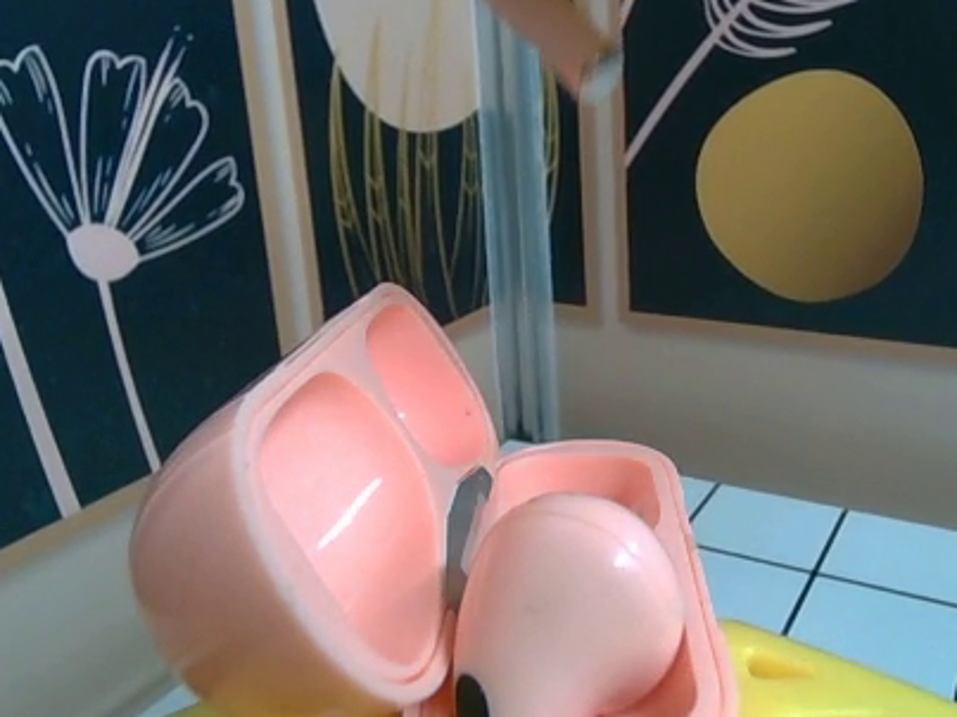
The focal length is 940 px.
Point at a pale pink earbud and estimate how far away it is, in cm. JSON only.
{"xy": [571, 613], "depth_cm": 6.0}
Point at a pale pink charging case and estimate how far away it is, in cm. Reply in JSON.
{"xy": [286, 542], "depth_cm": 5.7}
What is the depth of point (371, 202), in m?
0.69
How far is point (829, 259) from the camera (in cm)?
73.1
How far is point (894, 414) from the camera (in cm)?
73.8
